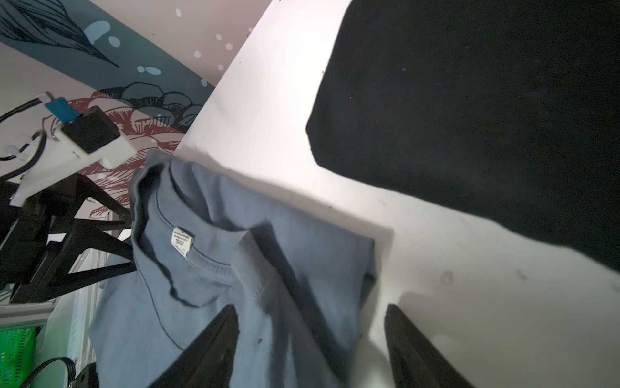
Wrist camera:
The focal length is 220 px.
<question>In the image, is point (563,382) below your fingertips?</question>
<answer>Yes.</answer>
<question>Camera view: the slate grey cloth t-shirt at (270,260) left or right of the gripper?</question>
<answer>Left.</answer>
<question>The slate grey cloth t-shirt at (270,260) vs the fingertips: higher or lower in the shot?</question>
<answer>Higher.</answer>
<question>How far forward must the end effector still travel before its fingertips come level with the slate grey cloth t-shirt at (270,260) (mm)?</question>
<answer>31 mm.</answer>
